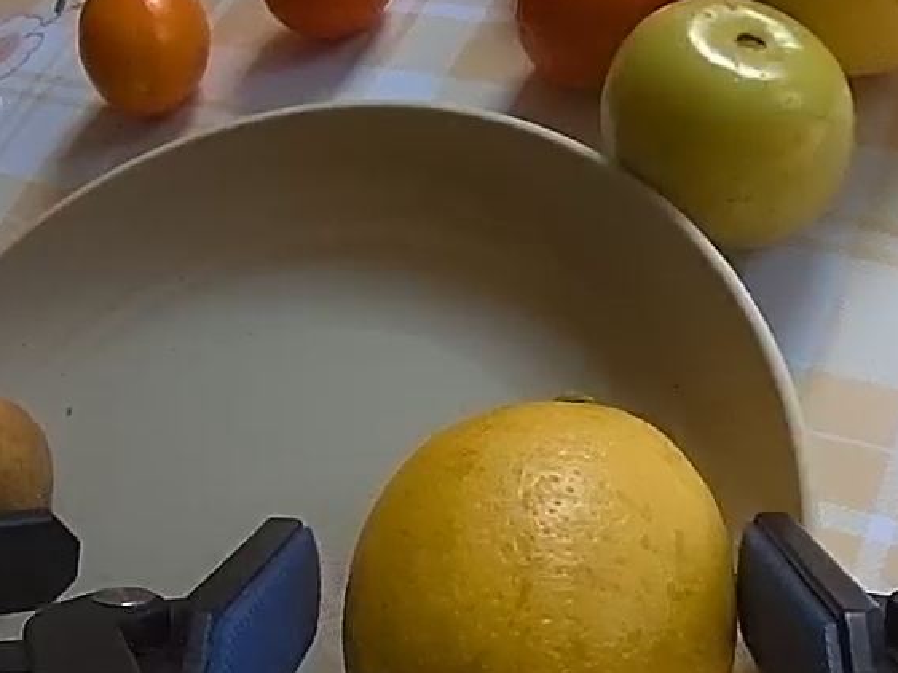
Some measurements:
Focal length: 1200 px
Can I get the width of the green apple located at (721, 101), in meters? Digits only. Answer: 0.047
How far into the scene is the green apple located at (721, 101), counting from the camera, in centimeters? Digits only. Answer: 20.4
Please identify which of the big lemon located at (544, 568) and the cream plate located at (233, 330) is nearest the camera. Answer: big lemon
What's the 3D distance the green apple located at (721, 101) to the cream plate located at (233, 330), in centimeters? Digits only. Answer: 11.2
